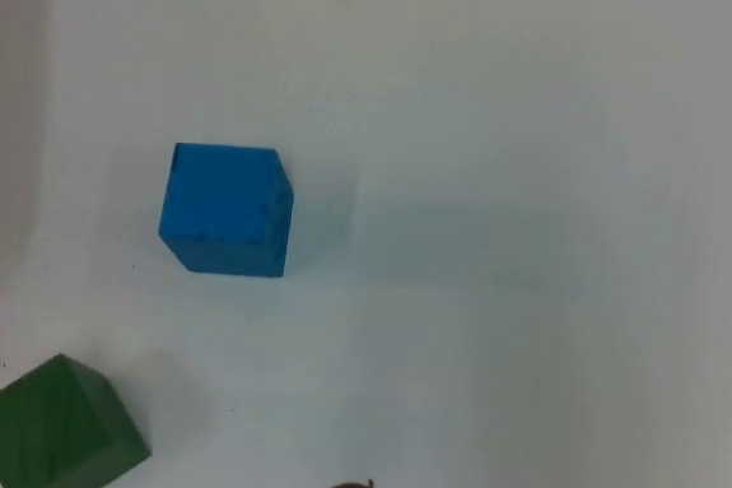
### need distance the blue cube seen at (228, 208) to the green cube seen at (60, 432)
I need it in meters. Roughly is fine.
Around 0.13 m.

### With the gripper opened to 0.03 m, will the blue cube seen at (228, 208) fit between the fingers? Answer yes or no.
no

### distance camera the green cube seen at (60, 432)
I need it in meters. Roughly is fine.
Somewhere near 0.34 m.

